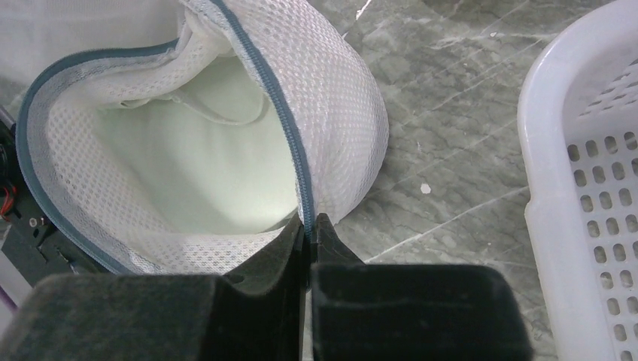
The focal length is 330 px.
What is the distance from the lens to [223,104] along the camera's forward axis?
200 mm

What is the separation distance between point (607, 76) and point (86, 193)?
0.259 meters

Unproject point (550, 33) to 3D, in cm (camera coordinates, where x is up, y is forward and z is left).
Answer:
(9.1, 20.2, -14.1)

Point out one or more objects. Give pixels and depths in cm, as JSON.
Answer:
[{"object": "bag", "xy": [331, 91], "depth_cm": 14.8}]

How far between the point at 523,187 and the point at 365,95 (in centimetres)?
12.4

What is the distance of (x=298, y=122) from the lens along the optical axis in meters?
0.126

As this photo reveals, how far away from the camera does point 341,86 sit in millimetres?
155

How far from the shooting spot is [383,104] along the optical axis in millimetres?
223

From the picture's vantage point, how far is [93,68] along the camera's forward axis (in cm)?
17.8

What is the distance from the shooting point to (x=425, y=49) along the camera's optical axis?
0.738 feet

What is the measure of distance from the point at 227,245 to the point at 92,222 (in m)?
0.076

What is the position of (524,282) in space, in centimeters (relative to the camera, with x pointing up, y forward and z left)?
(-6.8, 21.3, -13.2)

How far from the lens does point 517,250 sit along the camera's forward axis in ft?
0.700

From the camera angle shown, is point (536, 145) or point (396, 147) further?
point (396, 147)

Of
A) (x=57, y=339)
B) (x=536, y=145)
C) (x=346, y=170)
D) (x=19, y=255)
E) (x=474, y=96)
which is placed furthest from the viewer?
(x=19, y=255)

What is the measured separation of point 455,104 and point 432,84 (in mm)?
21

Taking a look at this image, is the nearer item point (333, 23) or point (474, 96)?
point (474, 96)

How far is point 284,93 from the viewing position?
0.125m
